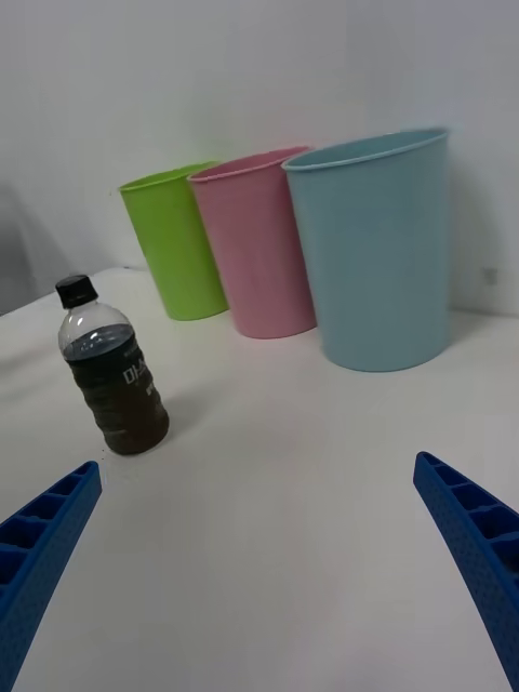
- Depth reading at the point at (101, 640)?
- 277 mm
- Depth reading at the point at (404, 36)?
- 438 mm
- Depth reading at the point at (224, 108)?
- 640 mm
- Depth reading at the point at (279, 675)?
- 237 mm
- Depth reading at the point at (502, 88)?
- 407 mm
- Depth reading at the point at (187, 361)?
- 595 mm
